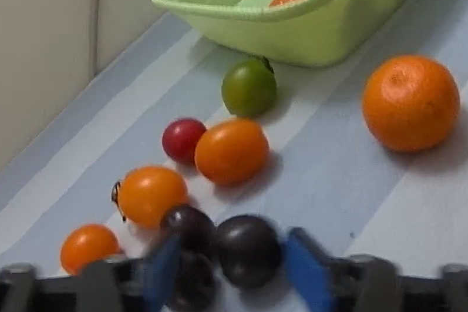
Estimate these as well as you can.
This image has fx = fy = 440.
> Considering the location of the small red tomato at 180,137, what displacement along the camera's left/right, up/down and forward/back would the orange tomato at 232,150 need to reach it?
left by 28mm / up by 6mm / forward by 30mm
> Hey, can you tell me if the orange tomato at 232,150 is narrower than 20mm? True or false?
false
